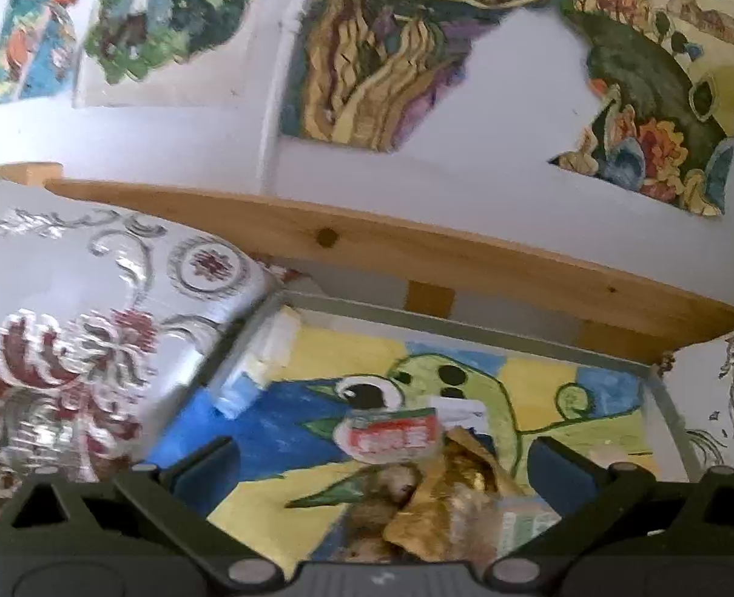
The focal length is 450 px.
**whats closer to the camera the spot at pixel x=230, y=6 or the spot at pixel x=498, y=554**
the spot at pixel x=498, y=554

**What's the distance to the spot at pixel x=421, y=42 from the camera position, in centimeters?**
42.0cm

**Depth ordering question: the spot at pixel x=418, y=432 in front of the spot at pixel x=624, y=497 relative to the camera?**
no

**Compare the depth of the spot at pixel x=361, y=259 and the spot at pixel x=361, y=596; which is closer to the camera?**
the spot at pixel x=361, y=596

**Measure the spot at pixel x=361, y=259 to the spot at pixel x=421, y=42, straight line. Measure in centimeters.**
24.4cm

